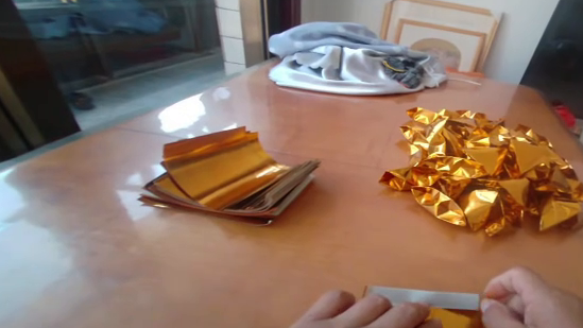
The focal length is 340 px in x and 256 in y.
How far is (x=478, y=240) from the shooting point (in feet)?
1.195

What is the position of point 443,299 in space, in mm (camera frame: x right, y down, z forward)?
(132, 163, 290)

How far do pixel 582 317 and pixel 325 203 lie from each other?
31.2cm

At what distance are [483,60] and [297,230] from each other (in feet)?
4.467

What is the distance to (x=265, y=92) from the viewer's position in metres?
1.523

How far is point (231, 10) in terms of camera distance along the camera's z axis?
4.741 ft

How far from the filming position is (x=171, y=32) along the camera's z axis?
4.173 ft

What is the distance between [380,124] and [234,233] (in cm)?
37.5

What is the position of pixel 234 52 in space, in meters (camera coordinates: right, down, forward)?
(-0.215, -0.615, 1.556)

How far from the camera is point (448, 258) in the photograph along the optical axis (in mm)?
347

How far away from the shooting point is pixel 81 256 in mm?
417

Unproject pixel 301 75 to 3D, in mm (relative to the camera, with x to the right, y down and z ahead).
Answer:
(25, -276, 829)

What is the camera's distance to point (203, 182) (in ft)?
1.487

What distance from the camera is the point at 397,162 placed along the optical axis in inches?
20.41

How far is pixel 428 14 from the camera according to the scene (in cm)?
125.0
